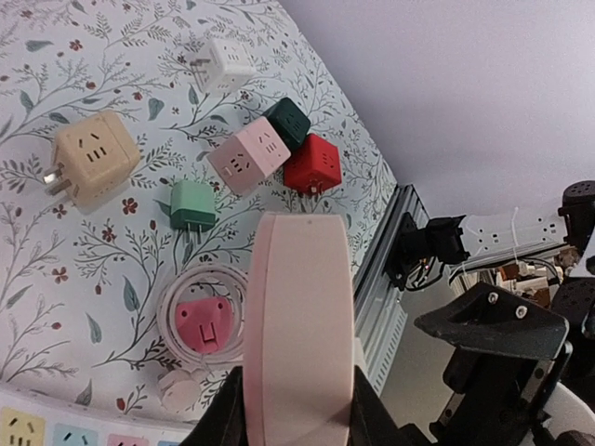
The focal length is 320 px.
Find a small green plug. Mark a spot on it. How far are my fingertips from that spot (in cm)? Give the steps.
Where the fingertips would meet: pixel (295, 382), depth ≈ 9.3 cm
Small green plug: pixel (192, 199), depth ≈ 29.6 cm
Forward = object depth − fingertip depth = 29.6 − 9.3 = 20.3 cm
Right of the fingertips ≈ -9.8 cm
Down from the fingertips ≈ -7.1 cm
Straight-line distance = √(forward² + right² + down²) = √(20.3² + (-9.8)² + (-7.1)²) = 23.6 cm
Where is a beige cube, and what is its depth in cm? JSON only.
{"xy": [96, 152], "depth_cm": 20.7}
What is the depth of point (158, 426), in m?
0.202
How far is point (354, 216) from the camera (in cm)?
54.1
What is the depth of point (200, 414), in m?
0.255
